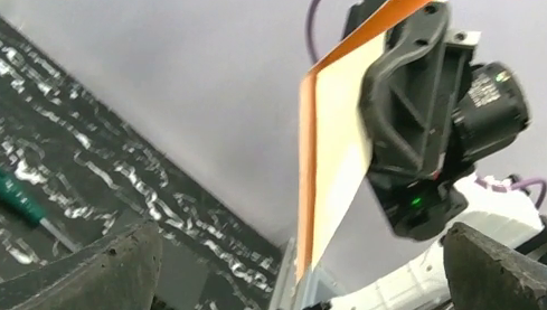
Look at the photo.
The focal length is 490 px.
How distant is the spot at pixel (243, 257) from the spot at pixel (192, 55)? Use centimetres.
about 37 cm
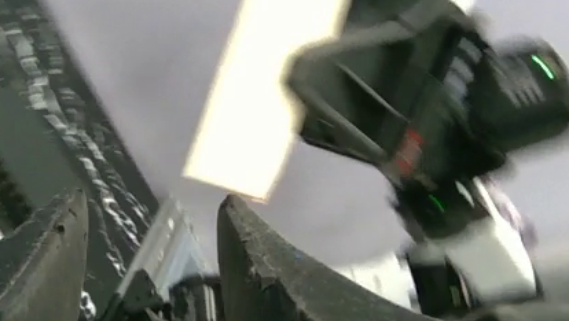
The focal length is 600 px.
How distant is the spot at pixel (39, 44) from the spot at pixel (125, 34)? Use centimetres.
about 14 cm
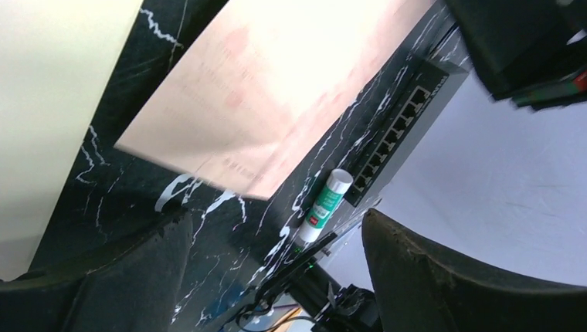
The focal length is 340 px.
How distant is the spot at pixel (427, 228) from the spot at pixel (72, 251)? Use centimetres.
about 65 cm
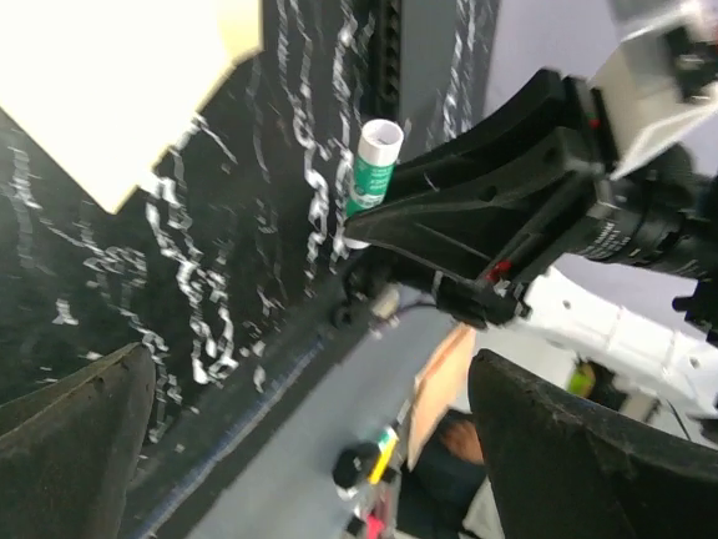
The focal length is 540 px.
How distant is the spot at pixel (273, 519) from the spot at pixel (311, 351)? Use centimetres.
about 21 cm
